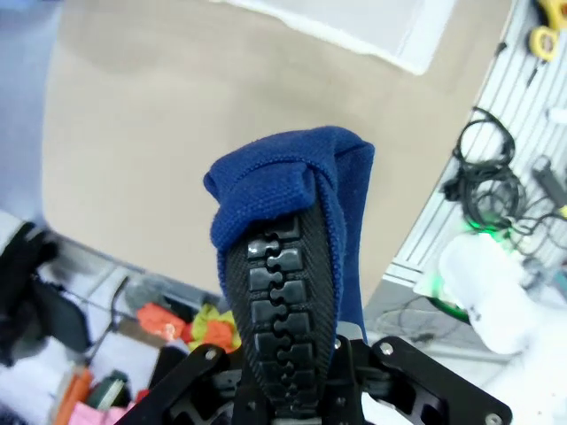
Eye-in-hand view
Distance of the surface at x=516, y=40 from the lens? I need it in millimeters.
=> 420 mm
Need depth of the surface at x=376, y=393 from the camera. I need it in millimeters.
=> 101 mm
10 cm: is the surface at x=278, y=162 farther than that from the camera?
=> No
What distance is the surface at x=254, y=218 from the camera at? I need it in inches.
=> 2.9 in
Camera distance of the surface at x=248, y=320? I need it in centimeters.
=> 7.4 cm
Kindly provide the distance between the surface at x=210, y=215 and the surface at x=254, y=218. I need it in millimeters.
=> 396 mm
